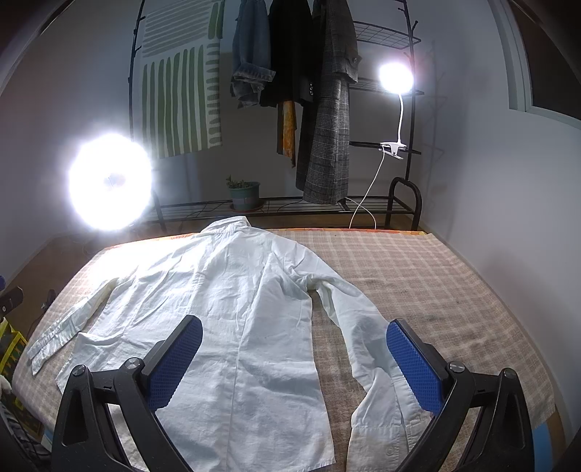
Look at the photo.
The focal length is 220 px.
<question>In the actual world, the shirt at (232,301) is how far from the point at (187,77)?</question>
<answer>Roughly 0.924m in a straight line.</answer>
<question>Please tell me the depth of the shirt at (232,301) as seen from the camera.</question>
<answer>Roughly 0.375m.</answer>
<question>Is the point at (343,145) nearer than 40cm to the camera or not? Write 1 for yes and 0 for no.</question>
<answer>0</answer>
